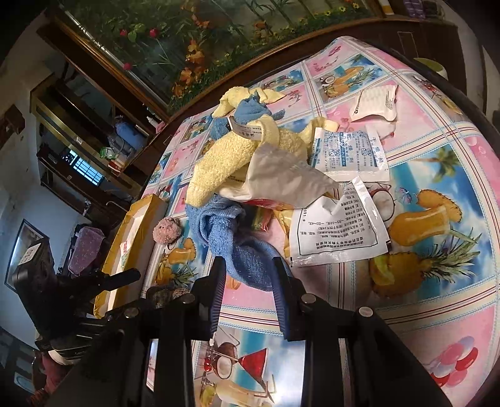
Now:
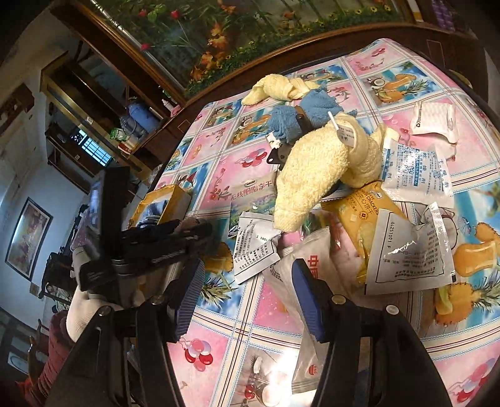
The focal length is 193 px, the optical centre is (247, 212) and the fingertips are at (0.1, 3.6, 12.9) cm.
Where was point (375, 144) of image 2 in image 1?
[291, 135]
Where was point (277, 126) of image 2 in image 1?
[215, 135]
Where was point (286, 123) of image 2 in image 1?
[220, 132]
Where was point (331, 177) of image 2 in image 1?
[234, 164]
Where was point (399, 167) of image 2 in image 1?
[326, 152]
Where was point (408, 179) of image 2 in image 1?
[336, 161]
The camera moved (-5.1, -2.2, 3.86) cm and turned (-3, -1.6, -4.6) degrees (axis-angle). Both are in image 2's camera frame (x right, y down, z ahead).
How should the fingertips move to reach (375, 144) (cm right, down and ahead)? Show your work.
Match in image 1: (291, 135)
Lens distortion: too large to triangulate
Depth ~ 12.1 cm
Right of the camera ~ 10.1 cm
Down from the camera ~ -5.3 cm
Offset = (right, down, depth) - fingertips = (10.1, -5.3, 12.1) - (0.1, 3.6, 12.9) = (10.0, -8.9, -0.8) cm
Between the fingers? no
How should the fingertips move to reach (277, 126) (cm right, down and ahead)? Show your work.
Match in image 1: (215, 135)
Lens distortion: too large to triangulate
Depth ~ 16.4 cm
Right of the camera ~ 2.7 cm
Down from the camera ~ -7.9 cm
Offset = (right, down, depth) - fingertips = (2.7, -7.9, 16.4) - (0.1, 3.6, 12.9) = (2.6, -11.5, 3.5) cm
Between the fingers? no
